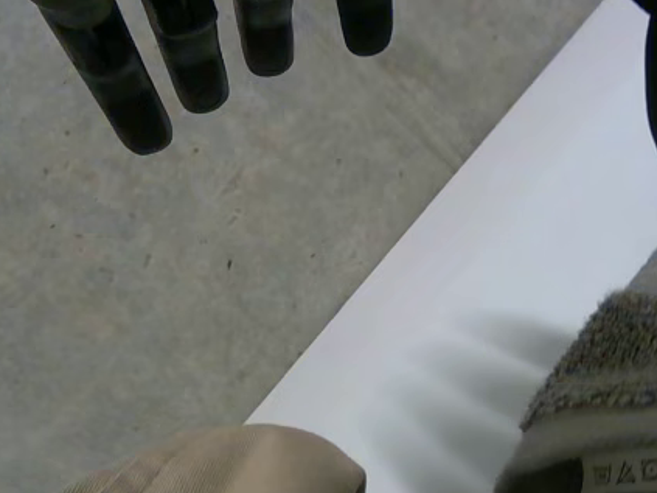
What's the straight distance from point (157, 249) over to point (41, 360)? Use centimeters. That's roughly 12.5 cm.
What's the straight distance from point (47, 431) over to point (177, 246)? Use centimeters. That's roughly 18.1 cm.
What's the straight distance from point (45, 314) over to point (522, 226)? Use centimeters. That's roughly 37.1 cm.
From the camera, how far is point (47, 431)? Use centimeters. Roughly 50.2 cm from the viewpoint.
